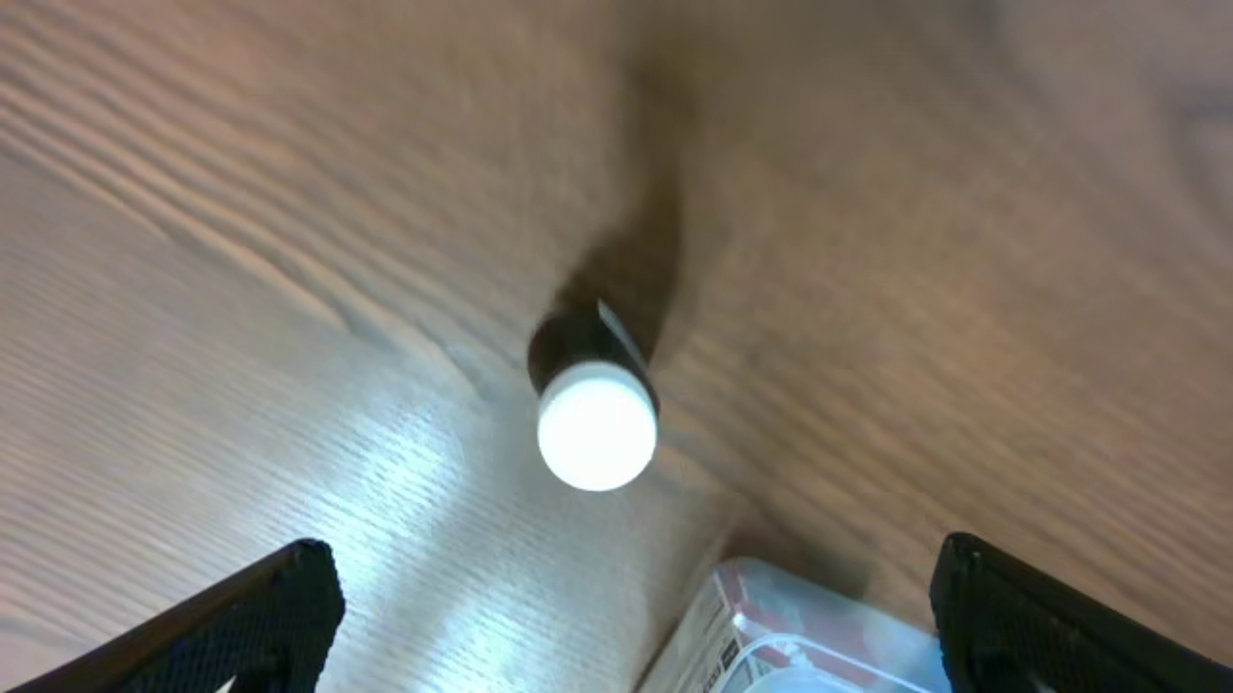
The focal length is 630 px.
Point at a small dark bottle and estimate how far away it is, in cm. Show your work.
Location: (609, 407)
Opposite edges: (540, 411), (648, 383)
Size in the image = √((648 − 540)² + (411 − 383)²) = 112 px
Actual size ≈ 2.8 cm
Distance = focal length × actual size / size in the image = 630 × 2.8 / 112 = 15.8 cm
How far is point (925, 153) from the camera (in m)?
0.258
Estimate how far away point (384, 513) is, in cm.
27.2
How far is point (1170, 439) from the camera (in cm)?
28.6
